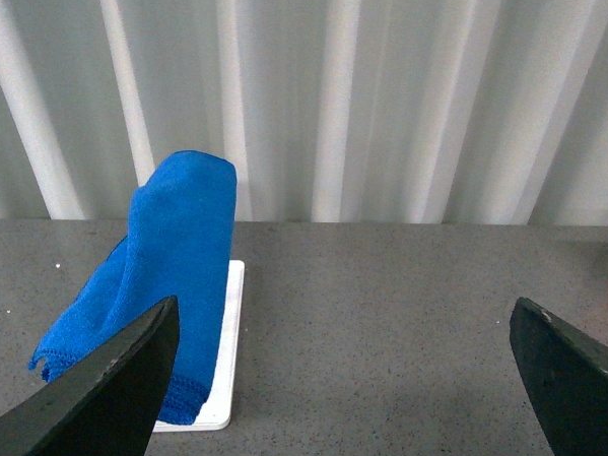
From the lens, the towel located at (163, 273) is about 31.0 centimeters away.
The camera's distance to the point at (406, 237) comes out to 67.0 centimeters.
The estimated depth of the point at (134, 351) from the camera is 7.8 centimeters.
From the viewpoint of this photo, the point at (272, 172) is 65.1 centimeters away.
Looking through the camera, the point at (367, 107) is about 60.1 centimeters away.
Of the point at (380, 222) and the point at (531, 56), the more distant from the viewpoint is the point at (380, 222).
Relative to the camera, the point at (141, 41) sits at a depth of 52.5 centimeters.
The segment joining the towel located at (163, 273) and the point at (531, 56) has a length of 57.9 centimeters.
